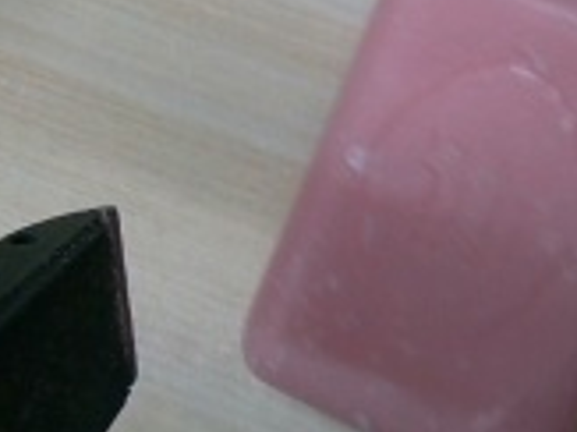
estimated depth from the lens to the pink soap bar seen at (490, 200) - 10.7 centimeters
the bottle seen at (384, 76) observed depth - not found
